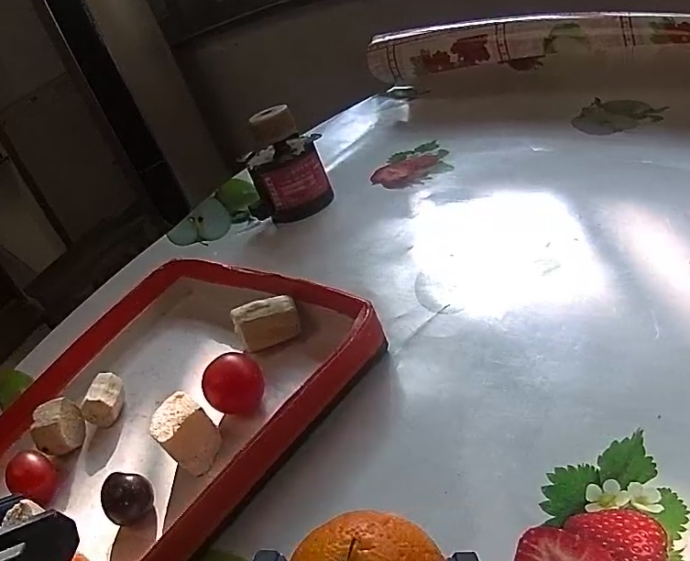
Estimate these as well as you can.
Q: Estimate the camera's range to the tray near (x=339, y=378). Measure in inches. A rough figure will do.
A: 10
Q: Tell me how far into the scene the point at (x=631, y=446) sits, measured from the camera. Measure in inches. A rough figure will do.
A: 8
Q: What's the camera's distance to the point at (x=456, y=207), in inches? A rough figure will do.
A: 16
Q: How far is the point at (x=320, y=60) from where the picture was taken, in inches? A rough figure will do.
A: 69
Q: The point at (x=231, y=141) — depth, in inches? A rough figure will do.
A: 89
Q: Which one is deeper in the image, the point at (x=282, y=269) or the point at (x=27, y=349)?
A: point at (x=27, y=349)
